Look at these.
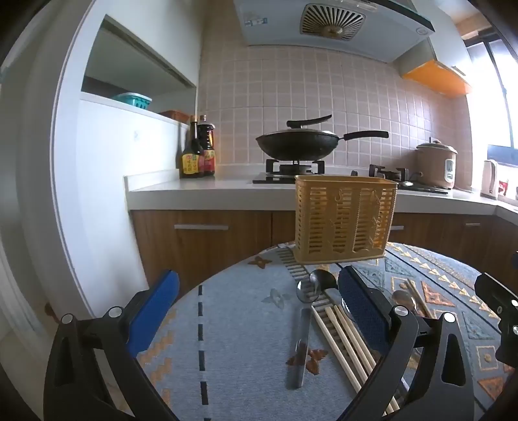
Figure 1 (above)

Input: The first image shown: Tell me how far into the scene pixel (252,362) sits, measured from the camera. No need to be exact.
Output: Estimated at 0.16m.
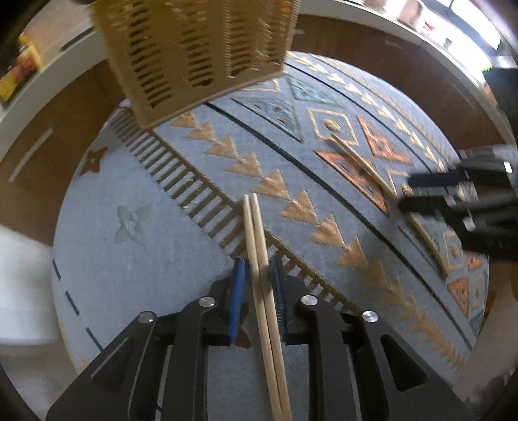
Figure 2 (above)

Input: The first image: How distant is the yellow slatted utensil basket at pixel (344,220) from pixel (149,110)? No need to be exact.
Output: Roughly 1.15m.
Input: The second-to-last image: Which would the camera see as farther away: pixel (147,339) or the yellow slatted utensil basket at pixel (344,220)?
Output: the yellow slatted utensil basket at pixel (344,220)
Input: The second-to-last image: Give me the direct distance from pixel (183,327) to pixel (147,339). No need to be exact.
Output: They're about 0.16m apart.
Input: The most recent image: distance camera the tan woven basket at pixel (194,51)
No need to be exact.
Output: 0.12m.
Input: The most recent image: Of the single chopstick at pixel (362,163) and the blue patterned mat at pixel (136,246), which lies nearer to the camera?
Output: Closer: the blue patterned mat
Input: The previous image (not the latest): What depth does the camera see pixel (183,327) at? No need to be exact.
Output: It's 0.20m away.
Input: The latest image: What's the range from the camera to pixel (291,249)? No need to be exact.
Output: About 0.13m from the camera.
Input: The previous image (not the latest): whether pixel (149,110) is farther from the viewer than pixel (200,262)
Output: Yes
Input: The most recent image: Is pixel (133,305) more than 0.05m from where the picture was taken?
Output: Yes
